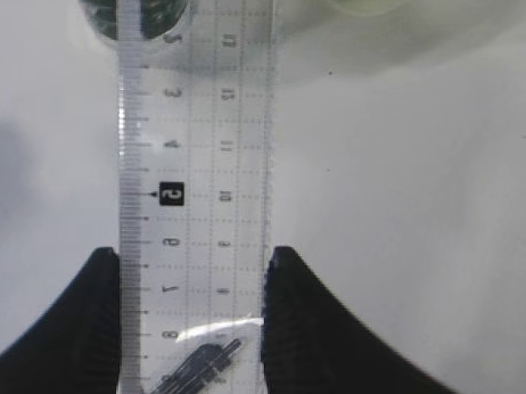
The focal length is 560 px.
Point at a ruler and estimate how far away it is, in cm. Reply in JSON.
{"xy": [197, 83], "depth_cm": 11.0}
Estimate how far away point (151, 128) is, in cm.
11.1
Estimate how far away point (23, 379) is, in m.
0.072
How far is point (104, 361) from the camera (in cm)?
9.3
